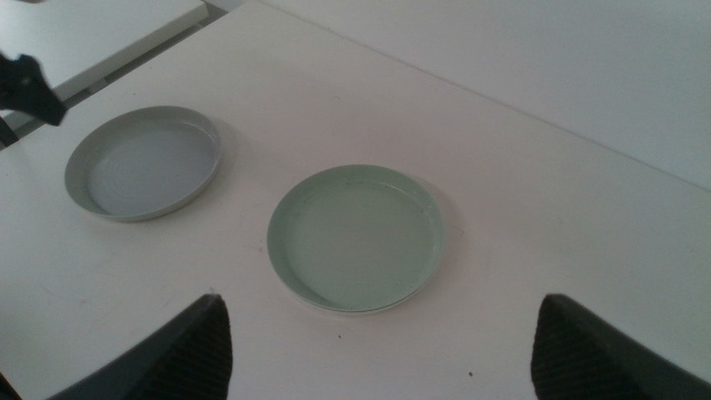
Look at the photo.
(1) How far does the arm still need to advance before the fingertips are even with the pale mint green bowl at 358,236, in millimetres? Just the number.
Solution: 395
